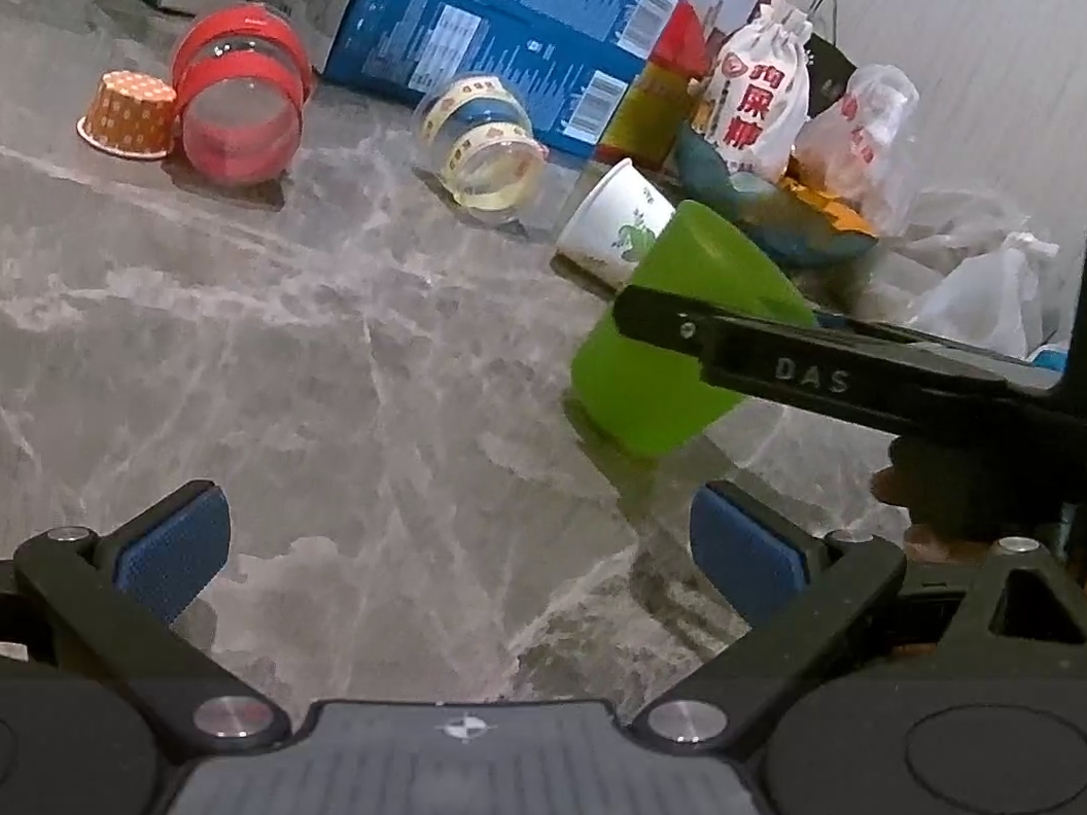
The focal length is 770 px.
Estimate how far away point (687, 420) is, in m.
0.275
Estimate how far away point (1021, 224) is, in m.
0.720
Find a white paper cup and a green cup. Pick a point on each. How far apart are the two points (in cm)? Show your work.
White paper cup: pixel (626, 213), depth ≈ 41.1 cm
Green cup: pixel (643, 394), depth ≈ 27.0 cm
Offset across the image ≈ 8.8 cm
Depth offset = 41.1 − 27.0 = 14.1 cm
Total distance = √(offset across the image² + depth offset²) = √(8.8² + 14.1²) = 16.6 cm
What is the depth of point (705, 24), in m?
0.930
